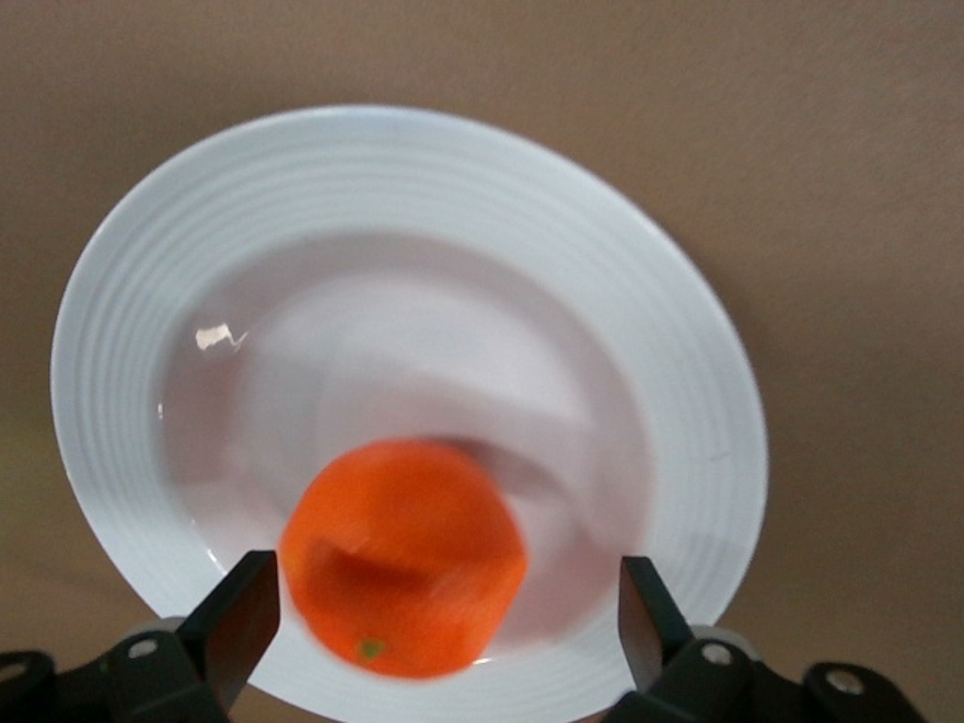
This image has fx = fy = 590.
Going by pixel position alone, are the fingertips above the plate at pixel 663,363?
No.
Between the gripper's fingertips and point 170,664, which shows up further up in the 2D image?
The gripper's fingertips.
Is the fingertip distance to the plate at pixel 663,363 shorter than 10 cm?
Yes.
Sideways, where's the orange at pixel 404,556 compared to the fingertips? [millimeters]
left by 11
